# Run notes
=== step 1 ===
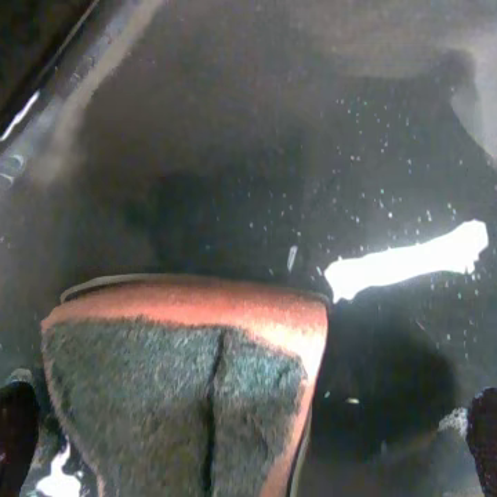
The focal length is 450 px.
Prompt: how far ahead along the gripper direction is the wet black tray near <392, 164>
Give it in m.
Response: 0.025 m.

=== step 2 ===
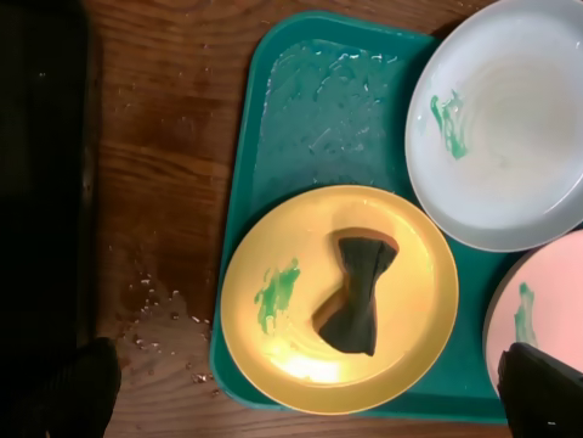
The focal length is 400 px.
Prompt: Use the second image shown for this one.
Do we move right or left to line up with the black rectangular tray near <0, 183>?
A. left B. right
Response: A

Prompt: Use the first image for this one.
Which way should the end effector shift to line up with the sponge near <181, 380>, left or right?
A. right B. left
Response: B

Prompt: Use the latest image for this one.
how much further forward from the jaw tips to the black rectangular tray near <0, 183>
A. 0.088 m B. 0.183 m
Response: B

